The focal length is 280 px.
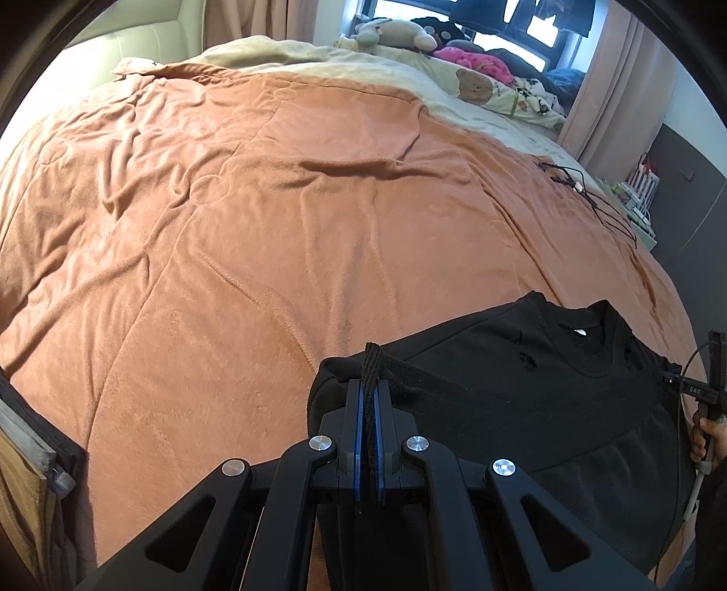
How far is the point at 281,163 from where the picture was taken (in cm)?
28.9

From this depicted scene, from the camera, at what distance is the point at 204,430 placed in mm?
151

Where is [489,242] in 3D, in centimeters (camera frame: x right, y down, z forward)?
(15.6, -9.0, 31.5)

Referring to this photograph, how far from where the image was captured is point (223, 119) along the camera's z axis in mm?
375

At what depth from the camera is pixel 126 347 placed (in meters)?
0.166

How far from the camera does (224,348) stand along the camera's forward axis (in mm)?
188

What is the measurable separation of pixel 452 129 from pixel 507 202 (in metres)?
0.267

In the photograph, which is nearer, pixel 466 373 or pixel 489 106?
pixel 466 373

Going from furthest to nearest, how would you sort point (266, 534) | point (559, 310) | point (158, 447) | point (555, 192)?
point (555, 192) > point (559, 310) > point (158, 447) > point (266, 534)

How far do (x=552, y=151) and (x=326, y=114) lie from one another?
3.038 feet

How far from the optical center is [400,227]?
294 millimetres

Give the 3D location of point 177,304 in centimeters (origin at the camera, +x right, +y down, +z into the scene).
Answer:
(-15.8, -0.9, 19.9)

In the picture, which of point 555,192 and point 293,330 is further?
point 555,192

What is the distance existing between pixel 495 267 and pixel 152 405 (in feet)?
1.172

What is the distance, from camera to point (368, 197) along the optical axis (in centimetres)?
30.9

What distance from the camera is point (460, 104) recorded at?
2.735ft

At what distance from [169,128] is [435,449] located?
553 mm

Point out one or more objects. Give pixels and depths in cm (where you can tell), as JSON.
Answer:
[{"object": "black sweater", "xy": [500, 390], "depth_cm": 19.3}, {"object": "orange blanket", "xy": [272, 204], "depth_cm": 28.0}, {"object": "small shelf", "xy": [641, 195]}]
